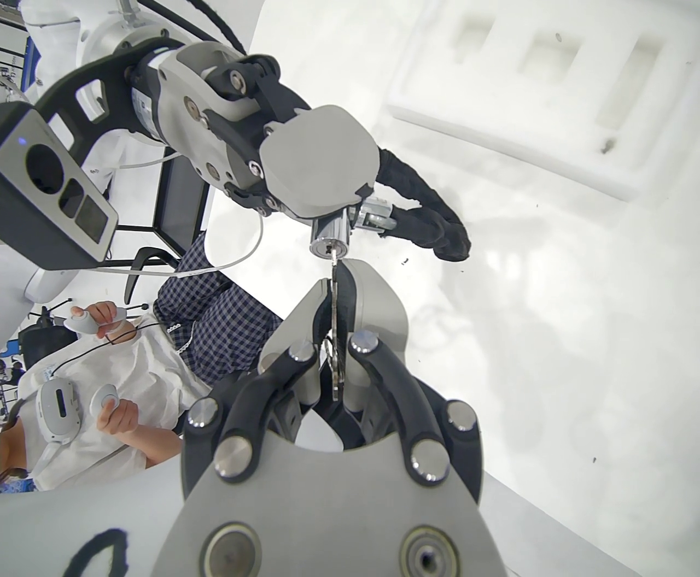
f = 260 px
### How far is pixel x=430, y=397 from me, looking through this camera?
7.7cm

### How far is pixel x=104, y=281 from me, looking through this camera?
254.8cm

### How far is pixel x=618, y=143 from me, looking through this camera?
23.3cm

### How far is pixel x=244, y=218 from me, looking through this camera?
56.5cm

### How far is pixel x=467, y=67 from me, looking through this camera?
29.8cm

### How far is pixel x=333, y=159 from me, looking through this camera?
11.9cm

